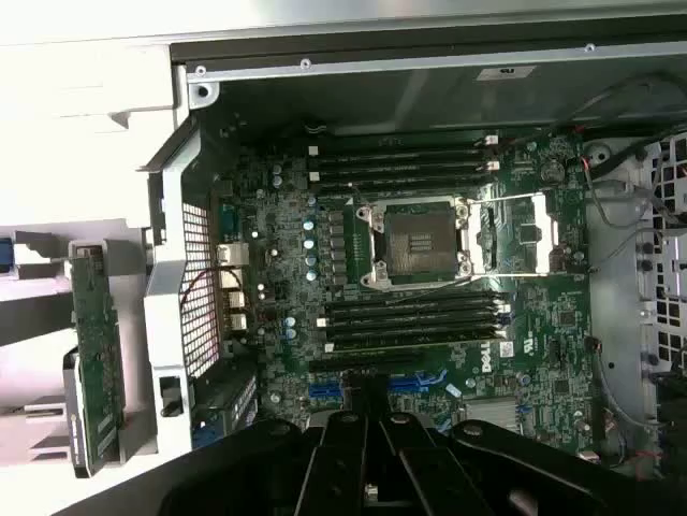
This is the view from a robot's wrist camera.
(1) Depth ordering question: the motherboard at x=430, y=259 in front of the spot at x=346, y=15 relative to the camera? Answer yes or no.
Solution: no
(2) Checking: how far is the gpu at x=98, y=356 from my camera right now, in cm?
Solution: 30.4 centimeters
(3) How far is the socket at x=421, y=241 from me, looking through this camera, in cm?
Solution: 34.9 centimeters
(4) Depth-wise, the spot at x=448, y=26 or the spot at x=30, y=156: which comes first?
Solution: the spot at x=448, y=26
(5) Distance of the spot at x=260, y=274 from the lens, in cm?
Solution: 34.6 centimeters
